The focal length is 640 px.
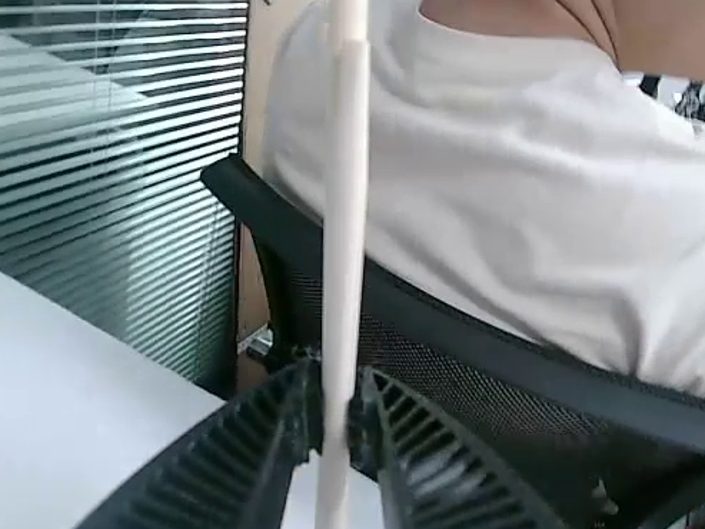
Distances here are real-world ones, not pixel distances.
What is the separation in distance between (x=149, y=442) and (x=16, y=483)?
0.287ft

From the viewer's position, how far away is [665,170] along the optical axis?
0.428 meters

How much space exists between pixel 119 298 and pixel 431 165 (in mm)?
852

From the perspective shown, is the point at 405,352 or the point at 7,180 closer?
the point at 405,352

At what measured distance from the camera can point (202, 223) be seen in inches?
51.11

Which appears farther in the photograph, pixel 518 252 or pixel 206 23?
pixel 206 23

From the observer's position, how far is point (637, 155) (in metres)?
0.432

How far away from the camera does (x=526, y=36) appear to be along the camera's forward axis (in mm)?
466

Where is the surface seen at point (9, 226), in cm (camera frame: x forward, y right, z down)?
(92.5, -48.4, -5.3)

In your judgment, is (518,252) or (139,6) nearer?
(518,252)

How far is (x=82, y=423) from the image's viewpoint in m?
0.479

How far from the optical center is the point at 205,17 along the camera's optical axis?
3.670ft

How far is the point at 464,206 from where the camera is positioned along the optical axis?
0.462m

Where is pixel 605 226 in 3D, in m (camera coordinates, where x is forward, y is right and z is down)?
(0.427, 0.169, -0.025)

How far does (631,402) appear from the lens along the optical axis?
1.343 feet

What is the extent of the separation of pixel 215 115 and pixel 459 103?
836 mm

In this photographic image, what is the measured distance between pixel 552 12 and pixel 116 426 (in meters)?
0.437
